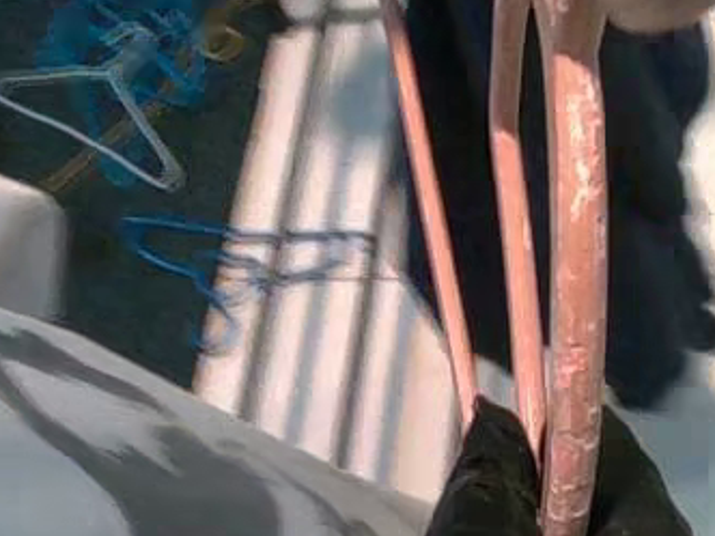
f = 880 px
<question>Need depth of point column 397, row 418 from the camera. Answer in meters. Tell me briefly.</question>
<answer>Seen from the camera, point column 397, row 418 lies at a depth of 0.907 meters.</answer>
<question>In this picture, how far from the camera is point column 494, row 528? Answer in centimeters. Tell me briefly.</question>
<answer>From the lens, point column 494, row 528 is about 7.2 centimeters away.</answer>
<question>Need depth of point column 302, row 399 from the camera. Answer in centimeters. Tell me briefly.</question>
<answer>Point column 302, row 399 lies at roughly 94.4 centimeters from the camera.</answer>
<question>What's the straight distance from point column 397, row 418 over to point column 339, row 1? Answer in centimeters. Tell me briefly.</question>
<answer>The Euclidean distance from point column 397, row 418 to point column 339, row 1 measures 59.1 centimeters.</answer>
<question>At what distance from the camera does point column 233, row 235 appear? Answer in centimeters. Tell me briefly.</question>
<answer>Point column 233, row 235 lies at roughly 105.6 centimeters from the camera.</answer>
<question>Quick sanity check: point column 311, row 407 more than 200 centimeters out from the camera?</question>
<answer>No.</answer>
